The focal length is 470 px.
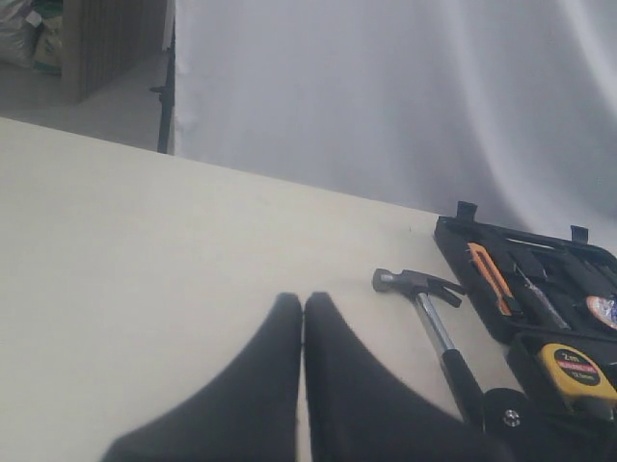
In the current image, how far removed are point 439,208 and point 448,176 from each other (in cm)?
8.1

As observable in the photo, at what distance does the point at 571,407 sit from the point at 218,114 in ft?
2.820

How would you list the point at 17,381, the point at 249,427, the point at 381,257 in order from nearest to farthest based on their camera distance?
the point at 249,427
the point at 17,381
the point at 381,257

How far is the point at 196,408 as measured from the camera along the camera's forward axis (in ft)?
0.217

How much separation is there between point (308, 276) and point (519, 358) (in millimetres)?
234

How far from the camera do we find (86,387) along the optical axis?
0.327 metres

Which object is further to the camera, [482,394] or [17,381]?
[482,394]

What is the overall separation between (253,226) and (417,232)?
28.6 centimetres

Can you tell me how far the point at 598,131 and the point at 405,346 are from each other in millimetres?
873

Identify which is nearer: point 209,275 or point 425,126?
point 209,275

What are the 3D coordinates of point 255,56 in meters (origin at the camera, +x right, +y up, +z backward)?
(-0.107, 0.323, -1.000)

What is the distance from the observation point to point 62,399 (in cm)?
31.2

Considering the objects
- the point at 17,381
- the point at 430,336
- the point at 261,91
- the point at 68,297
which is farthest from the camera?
the point at 261,91

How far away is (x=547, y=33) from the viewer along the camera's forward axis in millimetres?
1001

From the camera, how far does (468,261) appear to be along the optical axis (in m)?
0.662

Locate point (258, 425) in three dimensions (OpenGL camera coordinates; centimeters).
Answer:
(-0.6, -2.8, -6.1)

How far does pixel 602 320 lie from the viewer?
1.925ft

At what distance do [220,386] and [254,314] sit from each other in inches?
15.25

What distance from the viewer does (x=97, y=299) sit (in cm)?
41.1

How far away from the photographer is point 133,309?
41.3 centimetres

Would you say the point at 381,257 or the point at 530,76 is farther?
the point at 530,76

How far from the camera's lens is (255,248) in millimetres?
568

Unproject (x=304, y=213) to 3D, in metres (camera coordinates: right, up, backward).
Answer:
(-0.004, -0.005, -0.690)
